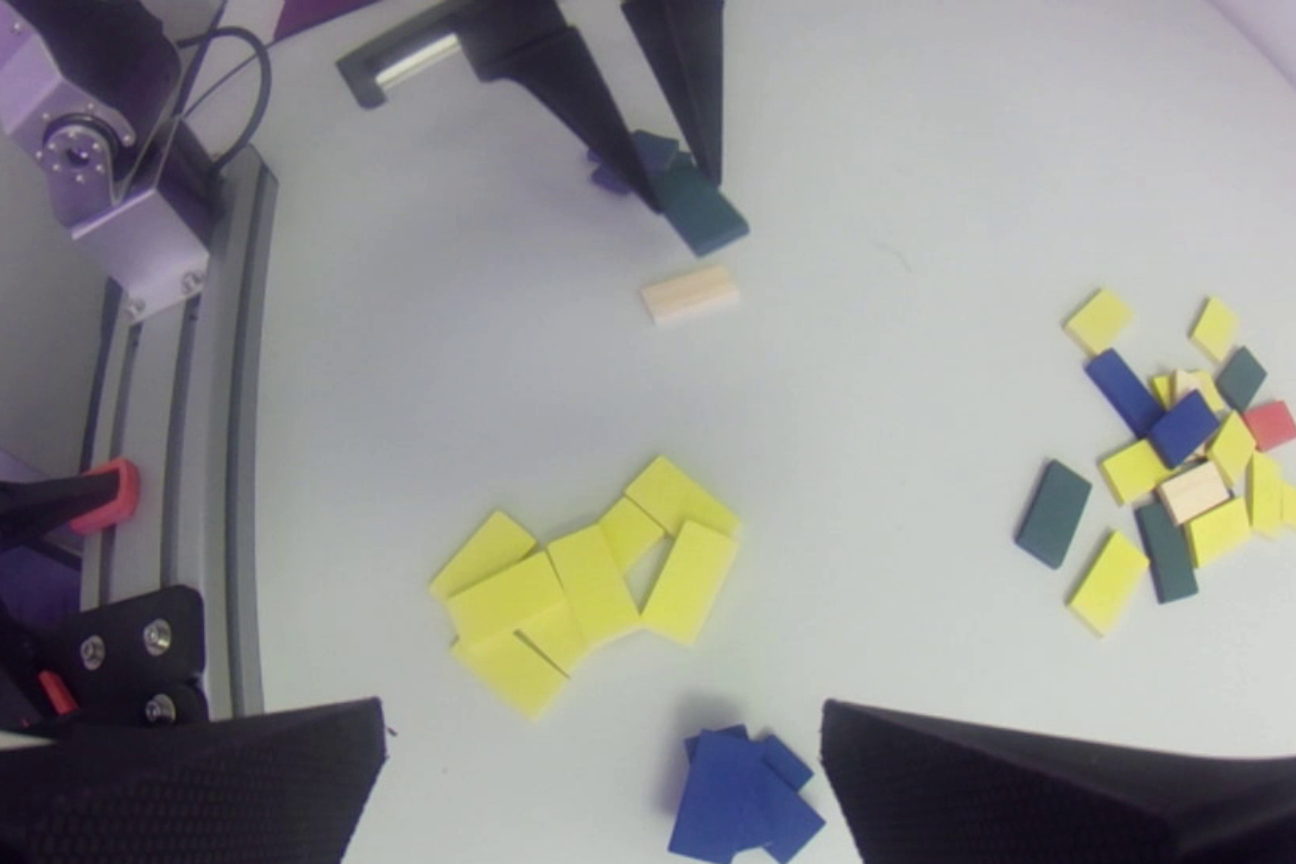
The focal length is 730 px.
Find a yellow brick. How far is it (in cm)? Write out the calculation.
Location: (706, 549)
Endpoints: (665, 636), (713, 530)
Apparent size = √((713 − 665)² + (636 − 530)²) = 116 px
True size ≈ 4.2 cm
Distance from the camera = focal length × true size ÷ apparent size = 730 × 4.2 ÷ 116 = 26.4 cm
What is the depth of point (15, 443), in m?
1.00
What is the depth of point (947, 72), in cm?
34.6
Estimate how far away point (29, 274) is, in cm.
101.9
